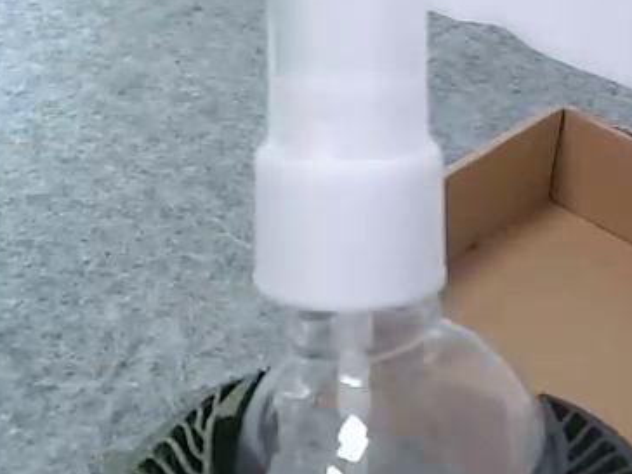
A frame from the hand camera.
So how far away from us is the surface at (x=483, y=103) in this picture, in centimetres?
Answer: 55 centimetres
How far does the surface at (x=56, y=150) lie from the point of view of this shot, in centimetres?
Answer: 47 centimetres
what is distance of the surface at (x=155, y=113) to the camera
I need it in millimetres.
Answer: 509 millimetres
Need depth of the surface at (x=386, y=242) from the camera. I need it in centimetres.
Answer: 9 centimetres
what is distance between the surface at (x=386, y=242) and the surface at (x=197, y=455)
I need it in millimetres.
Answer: 42 millimetres
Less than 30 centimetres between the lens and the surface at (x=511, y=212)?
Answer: no
